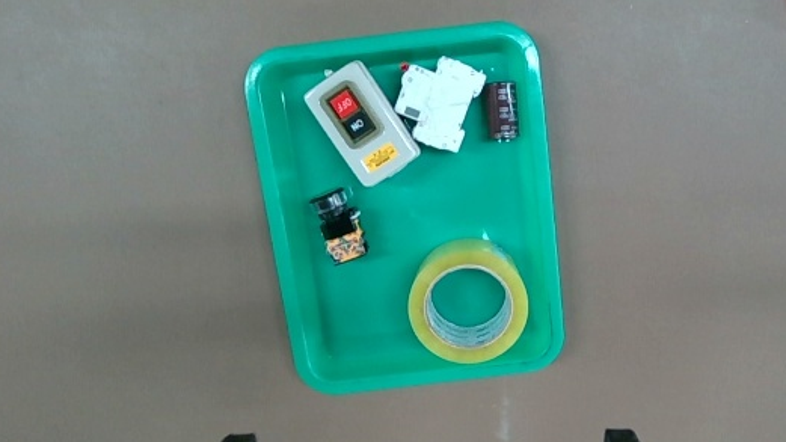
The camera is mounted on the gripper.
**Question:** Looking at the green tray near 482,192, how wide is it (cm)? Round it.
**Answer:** 26

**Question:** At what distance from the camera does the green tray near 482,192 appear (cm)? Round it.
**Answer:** 57

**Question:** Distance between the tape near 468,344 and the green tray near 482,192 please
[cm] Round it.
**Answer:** 15

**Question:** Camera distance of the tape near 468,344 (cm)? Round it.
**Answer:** 55

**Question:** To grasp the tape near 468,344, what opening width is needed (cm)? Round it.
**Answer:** 11

